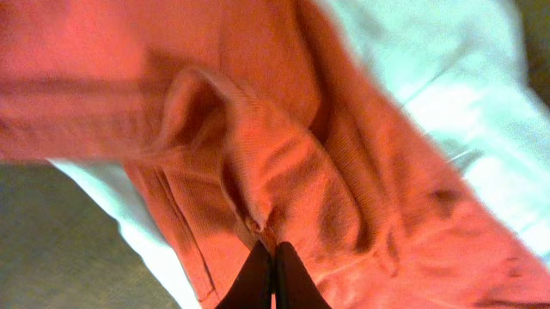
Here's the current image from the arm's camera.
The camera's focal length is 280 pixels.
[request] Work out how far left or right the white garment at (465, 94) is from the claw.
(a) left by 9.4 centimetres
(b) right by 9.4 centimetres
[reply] (b) right by 9.4 centimetres
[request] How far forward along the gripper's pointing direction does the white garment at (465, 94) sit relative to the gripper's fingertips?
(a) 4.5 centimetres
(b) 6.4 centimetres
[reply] (b) 6.4 centimetres
